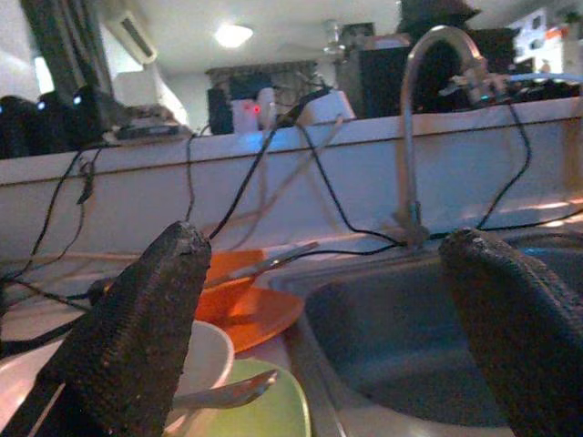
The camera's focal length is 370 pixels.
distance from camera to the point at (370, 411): 26 centimeters
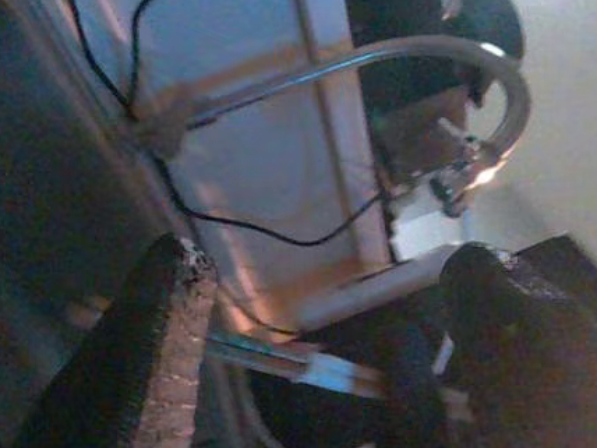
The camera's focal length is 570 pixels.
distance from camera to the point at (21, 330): 51 centimeters
